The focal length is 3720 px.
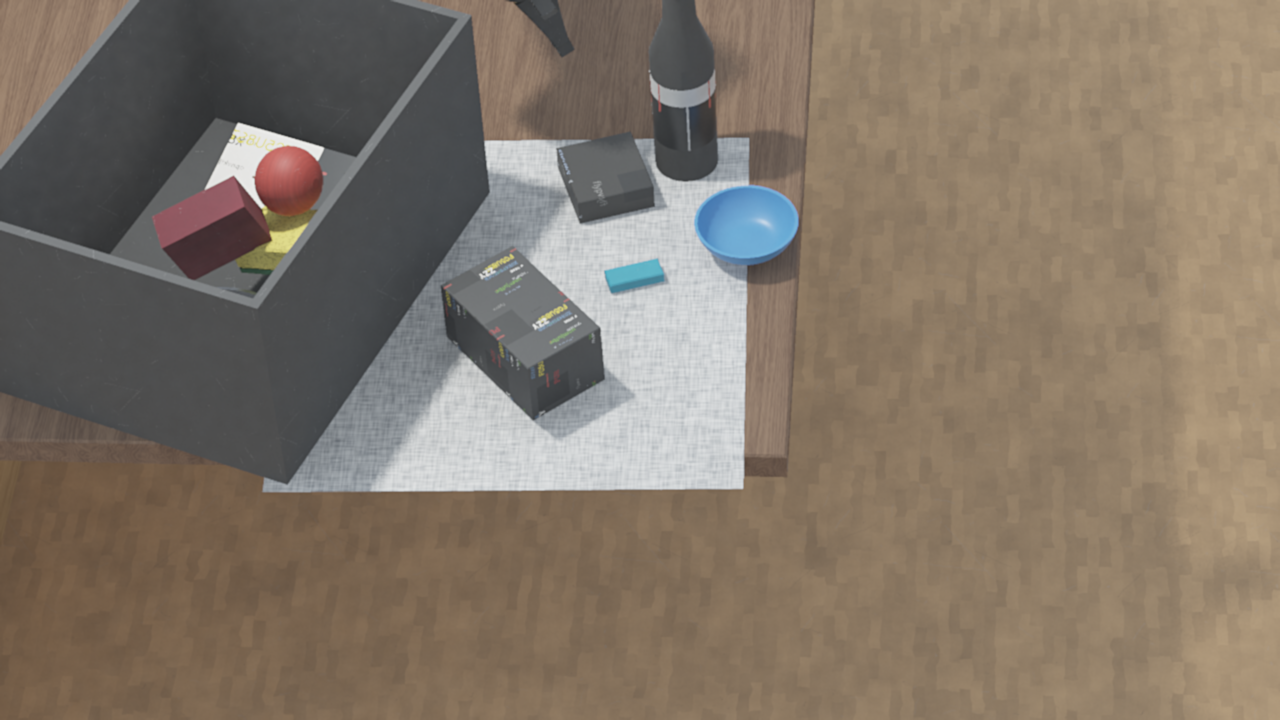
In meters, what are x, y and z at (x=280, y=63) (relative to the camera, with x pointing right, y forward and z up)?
(-0.337, 3.492, 0.278)

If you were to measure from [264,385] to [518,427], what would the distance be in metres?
0.25

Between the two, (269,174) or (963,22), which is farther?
(963,22)

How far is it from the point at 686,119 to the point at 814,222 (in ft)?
3.24

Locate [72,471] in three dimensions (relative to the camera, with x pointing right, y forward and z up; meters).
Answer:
(-0.640, 4.193, -0.126)

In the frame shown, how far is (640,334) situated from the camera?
3365 millimetres

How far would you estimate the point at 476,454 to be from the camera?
10.736 ft

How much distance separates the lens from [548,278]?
3.42 m

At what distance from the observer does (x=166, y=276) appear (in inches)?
123.26

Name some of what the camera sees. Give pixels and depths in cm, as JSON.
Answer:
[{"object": "bowl", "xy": [746, 224], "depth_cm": 345.2}, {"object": "block", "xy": [212, 228], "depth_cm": 331.3}]

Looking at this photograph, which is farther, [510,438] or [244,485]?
[244,485]

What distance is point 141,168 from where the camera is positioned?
347.6 cm

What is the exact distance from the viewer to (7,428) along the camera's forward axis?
3.32 m

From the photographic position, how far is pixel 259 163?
10.985 ft

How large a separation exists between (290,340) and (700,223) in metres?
0.45

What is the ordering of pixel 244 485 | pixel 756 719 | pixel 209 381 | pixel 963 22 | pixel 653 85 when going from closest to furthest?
1. pixel 209 381
2. pixel 653 85
3. pixel 756 719
4. pixel 244 485
5. pixel 963 22

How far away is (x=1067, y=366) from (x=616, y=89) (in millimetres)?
860

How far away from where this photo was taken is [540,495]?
4135 mm
